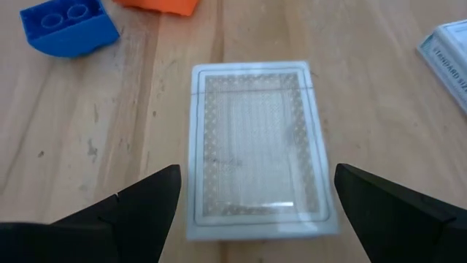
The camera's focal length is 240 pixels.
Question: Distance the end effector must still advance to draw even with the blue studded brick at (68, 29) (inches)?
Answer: roughly 2.3 in

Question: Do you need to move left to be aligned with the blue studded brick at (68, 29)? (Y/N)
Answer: Y

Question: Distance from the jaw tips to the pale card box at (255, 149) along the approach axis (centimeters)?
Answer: roughly 0.6 cm

